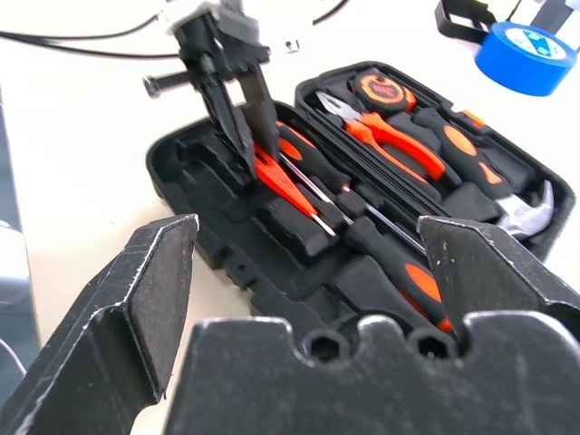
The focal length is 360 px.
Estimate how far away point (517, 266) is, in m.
0.064
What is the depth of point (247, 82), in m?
0.257
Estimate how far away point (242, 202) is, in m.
0.264
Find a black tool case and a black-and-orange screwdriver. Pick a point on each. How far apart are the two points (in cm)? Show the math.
Black tool case: pixel (304, 278), depth ≈ 23.1 cm
Black-and-orange screwdriver: pixel (270, 174), depth ≈ 26.4 cm
Offset across the image ≈ 7.5 cm
Depth offset = 26.4 − 23.1 = 3.3 cm
Straight-line distance = √(offset across the image² + depth offset²) = √(7.5² + 3.3²) = 8.2 cm
